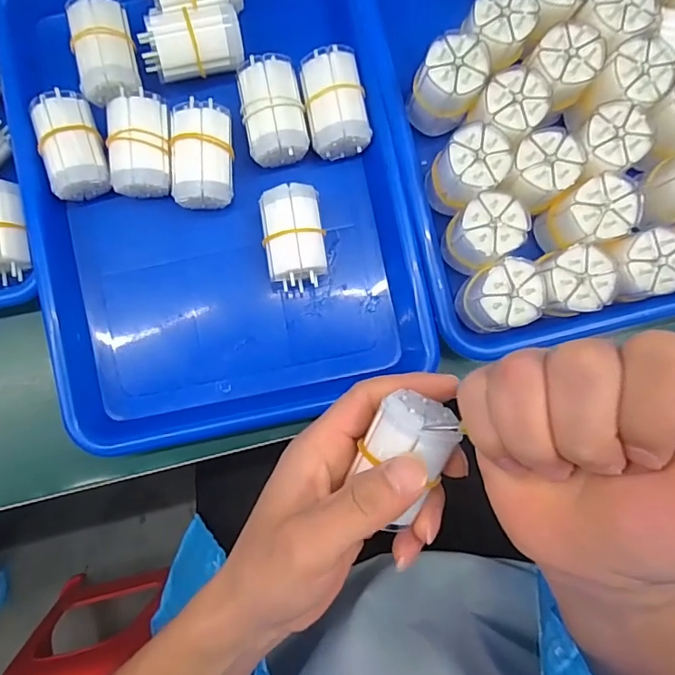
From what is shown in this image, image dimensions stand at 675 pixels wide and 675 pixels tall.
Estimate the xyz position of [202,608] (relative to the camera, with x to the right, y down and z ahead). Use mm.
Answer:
(-67, 134, 247)

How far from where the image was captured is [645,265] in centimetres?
31.3

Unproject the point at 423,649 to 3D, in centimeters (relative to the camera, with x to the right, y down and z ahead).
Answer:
(5.8, 21.6, 35.9)

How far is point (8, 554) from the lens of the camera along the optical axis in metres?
1.017

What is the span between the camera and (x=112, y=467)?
1.128 ft

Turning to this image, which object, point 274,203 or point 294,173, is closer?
point 274,203

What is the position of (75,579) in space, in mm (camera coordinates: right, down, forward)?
(-547, 504, 1017)

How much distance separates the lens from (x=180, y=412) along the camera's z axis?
0.349m

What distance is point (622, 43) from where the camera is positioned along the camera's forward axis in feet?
1.058

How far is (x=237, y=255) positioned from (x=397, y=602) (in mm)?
288

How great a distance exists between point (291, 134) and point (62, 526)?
1.271 meters

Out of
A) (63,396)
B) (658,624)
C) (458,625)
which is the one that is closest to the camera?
(658,624)

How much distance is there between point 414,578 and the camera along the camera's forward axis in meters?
0.428

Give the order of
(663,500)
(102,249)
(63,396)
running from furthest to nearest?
(102,249)
(63,396)
(663,500)

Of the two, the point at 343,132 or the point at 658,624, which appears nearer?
the point at 658,624

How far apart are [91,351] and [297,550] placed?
0.714ft

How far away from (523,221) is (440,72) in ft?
0.330

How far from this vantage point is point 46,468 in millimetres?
342

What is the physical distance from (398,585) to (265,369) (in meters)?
0.208

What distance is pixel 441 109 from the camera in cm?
33.9

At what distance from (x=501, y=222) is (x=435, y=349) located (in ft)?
0.281

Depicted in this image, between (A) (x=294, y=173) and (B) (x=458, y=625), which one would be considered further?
(B) (x=458, y=625)

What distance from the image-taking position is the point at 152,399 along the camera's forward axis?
13.74 inches
